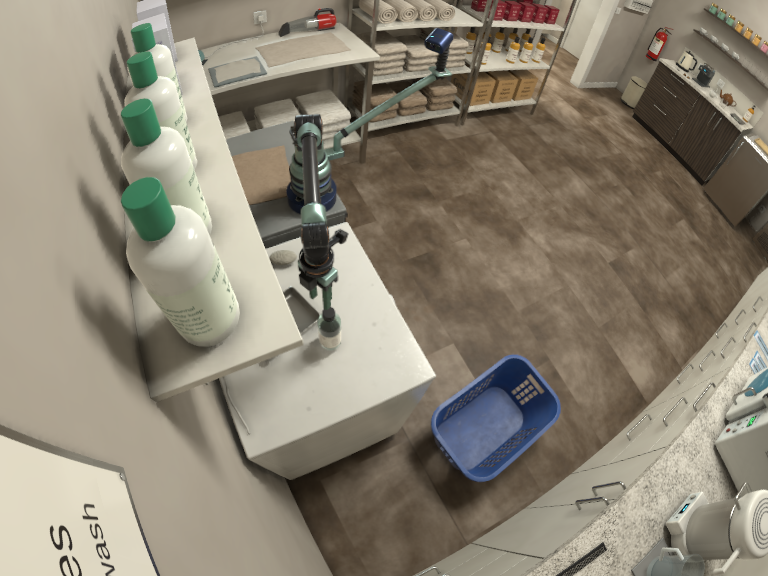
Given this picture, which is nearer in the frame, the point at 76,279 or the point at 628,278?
the point at 76,279

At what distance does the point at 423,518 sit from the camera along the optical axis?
5.150 ft

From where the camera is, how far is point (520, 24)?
2.404m

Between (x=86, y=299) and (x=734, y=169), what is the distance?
4714 millimetres

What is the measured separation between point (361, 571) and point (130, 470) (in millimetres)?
1533

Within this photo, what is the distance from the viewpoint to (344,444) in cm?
133.5

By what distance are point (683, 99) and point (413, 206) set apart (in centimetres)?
339.7

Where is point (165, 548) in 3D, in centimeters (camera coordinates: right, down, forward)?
(-22.4, 26.7, 29.8)

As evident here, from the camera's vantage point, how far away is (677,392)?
5.224 feet

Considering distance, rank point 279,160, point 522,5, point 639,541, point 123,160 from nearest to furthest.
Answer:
point 123,160
point 639,541
point 279,160
point 522,5

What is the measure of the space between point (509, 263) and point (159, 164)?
2209mm

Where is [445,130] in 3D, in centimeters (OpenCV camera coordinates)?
(50.7, -129.8, 304.4)

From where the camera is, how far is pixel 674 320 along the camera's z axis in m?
2.280

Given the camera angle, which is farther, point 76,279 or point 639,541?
point 639,541

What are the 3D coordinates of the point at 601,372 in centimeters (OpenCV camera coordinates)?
(127.4, 49.5, 202.9)

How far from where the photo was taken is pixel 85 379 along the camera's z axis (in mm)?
303

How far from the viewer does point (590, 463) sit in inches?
61.79

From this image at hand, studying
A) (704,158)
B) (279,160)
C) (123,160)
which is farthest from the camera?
(704,158)

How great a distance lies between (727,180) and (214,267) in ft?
15.043

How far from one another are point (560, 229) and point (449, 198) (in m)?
0.830

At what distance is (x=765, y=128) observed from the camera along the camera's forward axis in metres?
2.543

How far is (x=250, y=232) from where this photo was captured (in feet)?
2.073
